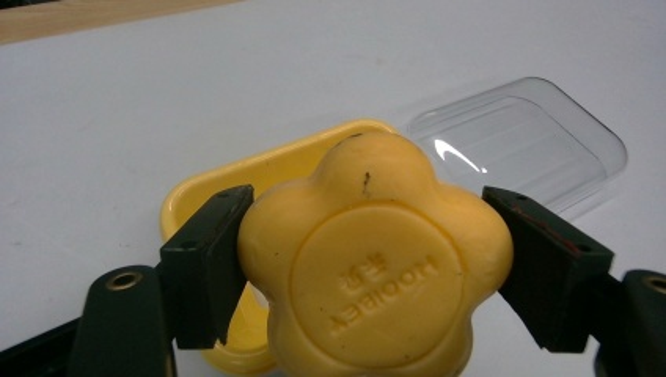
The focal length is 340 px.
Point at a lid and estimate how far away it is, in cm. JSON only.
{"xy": [520, 142], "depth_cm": 24.3}
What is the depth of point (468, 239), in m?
0.069
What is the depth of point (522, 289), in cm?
7.7
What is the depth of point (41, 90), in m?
0.233
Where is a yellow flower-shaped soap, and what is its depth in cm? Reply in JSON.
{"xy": [377, 267], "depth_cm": 6.7}
